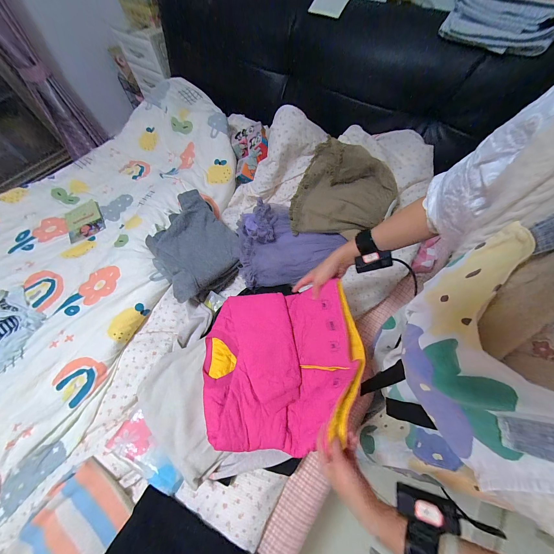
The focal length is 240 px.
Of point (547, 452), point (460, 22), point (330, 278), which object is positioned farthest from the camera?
point (460, 22)

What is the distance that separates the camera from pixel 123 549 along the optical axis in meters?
0.50

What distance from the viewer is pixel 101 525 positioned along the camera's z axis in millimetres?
519

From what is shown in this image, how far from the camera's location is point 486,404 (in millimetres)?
210

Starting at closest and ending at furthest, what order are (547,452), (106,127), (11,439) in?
(547,452), (11,439), (106,127)

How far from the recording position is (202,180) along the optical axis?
38.94 inches

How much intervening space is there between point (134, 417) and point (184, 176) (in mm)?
868

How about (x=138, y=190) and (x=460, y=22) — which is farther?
(x=138, y=190)

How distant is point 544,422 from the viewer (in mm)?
168

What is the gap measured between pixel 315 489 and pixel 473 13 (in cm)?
138.8

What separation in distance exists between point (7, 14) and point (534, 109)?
2.29 meters

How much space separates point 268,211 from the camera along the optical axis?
86.1 centimetres

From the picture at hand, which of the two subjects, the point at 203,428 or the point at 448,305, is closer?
the point at 448,305

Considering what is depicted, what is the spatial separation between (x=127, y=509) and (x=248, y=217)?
2.836 feet

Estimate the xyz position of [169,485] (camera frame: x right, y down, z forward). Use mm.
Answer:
(-251, 486, 556)

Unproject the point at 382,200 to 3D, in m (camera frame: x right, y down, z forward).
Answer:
(0.354, -0.256, 0.796)

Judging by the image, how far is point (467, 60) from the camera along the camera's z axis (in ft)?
2.40

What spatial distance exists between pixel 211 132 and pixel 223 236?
1.740 feet

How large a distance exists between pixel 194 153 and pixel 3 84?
63.03 inches

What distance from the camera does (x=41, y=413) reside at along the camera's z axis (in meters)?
0.62

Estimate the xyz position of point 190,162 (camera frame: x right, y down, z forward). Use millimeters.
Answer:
(-393, -519, 1081)

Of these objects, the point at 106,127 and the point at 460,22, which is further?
the point at 106,127

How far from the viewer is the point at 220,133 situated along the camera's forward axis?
1.02 meters
